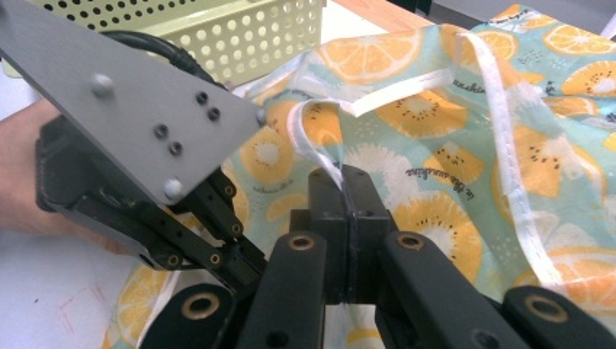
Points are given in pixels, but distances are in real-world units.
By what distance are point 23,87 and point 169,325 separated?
45.0 centimetres

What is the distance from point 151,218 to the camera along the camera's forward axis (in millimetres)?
149

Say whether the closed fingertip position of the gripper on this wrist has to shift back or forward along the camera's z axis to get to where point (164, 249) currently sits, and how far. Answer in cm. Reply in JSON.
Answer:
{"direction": "forward", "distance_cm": 4.2}

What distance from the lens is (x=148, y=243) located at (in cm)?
14.7

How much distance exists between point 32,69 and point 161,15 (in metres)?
0.416

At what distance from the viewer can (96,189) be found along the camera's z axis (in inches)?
5.25

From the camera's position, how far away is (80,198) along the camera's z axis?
12.9cm

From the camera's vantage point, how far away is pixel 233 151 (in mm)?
133

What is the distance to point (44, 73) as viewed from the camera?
90 mm

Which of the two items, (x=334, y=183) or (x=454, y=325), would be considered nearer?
(x=454, y=325)

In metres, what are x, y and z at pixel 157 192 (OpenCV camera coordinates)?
(-0.052, 0.006, 0.110)

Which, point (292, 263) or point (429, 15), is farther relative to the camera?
point (429, 15)

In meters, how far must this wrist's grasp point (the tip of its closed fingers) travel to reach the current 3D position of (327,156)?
0.014

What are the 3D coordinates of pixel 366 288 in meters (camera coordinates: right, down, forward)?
(0.015, 0.029, 0.080)

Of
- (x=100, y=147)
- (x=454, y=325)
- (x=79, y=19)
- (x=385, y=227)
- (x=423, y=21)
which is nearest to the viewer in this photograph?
(x=454, y=325)

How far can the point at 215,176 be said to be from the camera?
0.595 ft

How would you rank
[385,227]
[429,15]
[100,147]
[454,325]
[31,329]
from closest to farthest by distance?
[454,325] < [385,227] < [100,147] < [31,329] < [429,15]

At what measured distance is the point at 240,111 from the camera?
136mm

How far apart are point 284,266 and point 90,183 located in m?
0.112

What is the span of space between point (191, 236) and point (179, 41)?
194 millimetres

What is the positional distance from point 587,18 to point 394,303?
1680mm

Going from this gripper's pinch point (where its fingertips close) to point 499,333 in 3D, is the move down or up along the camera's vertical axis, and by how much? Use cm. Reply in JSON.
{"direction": "down", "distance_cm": 1.7}

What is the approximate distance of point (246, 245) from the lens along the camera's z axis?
0.182 meters

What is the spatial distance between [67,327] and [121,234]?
0.116m

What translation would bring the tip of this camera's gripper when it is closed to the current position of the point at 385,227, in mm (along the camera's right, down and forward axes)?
(11, 7, -32)

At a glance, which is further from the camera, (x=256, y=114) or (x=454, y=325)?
(x=256, y=114)

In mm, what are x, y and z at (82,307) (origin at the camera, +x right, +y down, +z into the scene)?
(-149, 88, 207)
